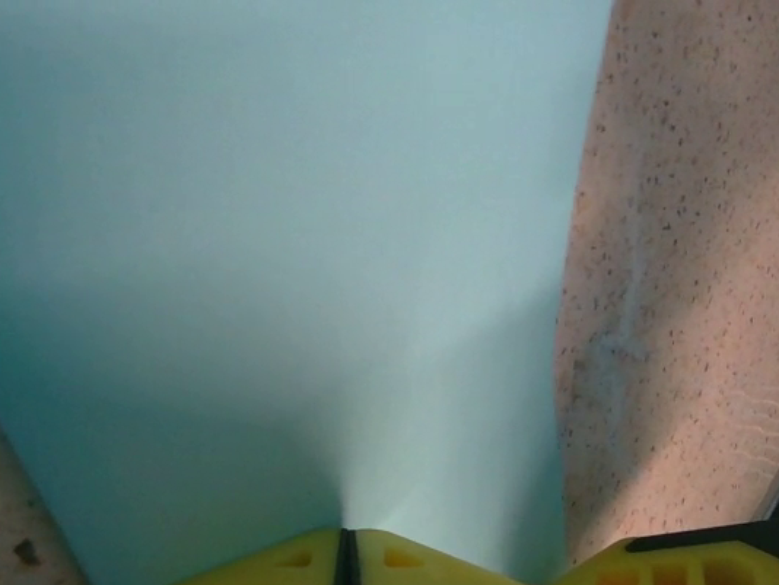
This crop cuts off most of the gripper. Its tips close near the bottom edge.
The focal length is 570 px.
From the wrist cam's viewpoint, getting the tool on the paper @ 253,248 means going up.
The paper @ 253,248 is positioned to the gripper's left.
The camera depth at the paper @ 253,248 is 2.8 inches.
